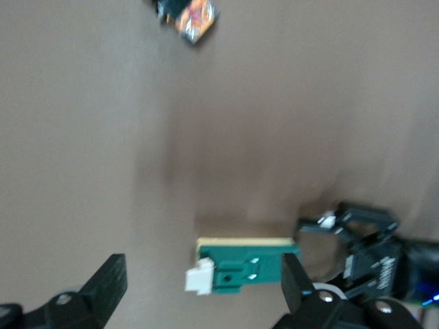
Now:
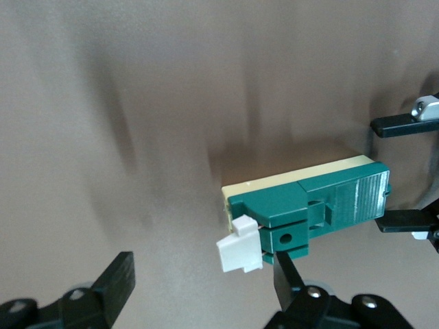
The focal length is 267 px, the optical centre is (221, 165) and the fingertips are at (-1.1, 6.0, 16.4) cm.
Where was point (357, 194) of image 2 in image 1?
[278, 261]
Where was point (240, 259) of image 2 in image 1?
[197, 284]
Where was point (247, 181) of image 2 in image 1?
[214, 237]
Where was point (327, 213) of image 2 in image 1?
[257, 269]
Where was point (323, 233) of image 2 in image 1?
[253, 282]
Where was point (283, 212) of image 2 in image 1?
[230, 261]
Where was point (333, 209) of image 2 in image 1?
[260, 267]
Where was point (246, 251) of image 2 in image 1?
[203, 280]
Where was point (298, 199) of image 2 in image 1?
[240, 255]
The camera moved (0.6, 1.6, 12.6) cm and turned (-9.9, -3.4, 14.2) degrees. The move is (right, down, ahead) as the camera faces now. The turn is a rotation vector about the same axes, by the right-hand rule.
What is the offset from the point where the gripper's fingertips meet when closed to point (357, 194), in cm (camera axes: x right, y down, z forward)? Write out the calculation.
Match in image 1: (278, 261)
Lens distortion: small
Without the rotation = (278, 261) rotated by (9.9, 3.4, -14.2) degrees = (308, 195)
Disparity in x = 308 - 357 = -49 px
Pixels from centre = 308 - 221 = 87 px
Depth = (focal length × move right - pixels from centre × move ahead) / disparity = (267 × 0.6 - 87 × 12.6) / (-49) = (160.2 - 1096.2) / (-49) = -936 / (-49) = 19.1 cm
Right of the camera = (x - centre x) × depth / focal length = (357 - 221) × 19.1 / 267 = 9.7 cm
Down from the camera = (y - centre y) × depth / focal length = (194 - 165) × 19.1 / 267 = 2.1 cm
From the fingertips = (right, down, depth) - fingertips = (9.7, 2.1, 19.1) - (-1.1, 6.0, 16.4) = (10.8, -3.9, 2.7) cm
If I closed now, would that point be between the fingertips? no
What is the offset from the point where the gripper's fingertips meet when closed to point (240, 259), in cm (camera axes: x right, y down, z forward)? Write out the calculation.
Match in image 1: (197, 284)
Lens distortion: small
Without the rotation = (197, 284) rotated by (9.9, 3.4, -14.2) degrees = (236, 233)
Disparity in y = 233 - 259 = -26 px
Pixels from centre = 233 - 165 = 68 px
Depth = (focal length × move down - pixels from centre × move ahead) / disparity = (267 × 1.6 - 68 × 12.6) / (-26) = (427.2 - 856.8) / (-26) = -429.6 / (-26) = 16.5 cm
Right of the camera = (x - centre x) × depth / focal length = (240 - 221) × 16.5 / 267 = 1.2 cm
Down from the camera = (y - centre y) × depth / focal length = (259 - 165) × 16.5 / 267 = 5.8 cm
From the fingertips = (right, down, depth) - fingertips = (1.2, 5.8, 16.5) - (-1.1, 6.0, 16.4) = (2.3, -0.2, 0.1) cm
If I closed now, would that point be between the fingertips? maybe
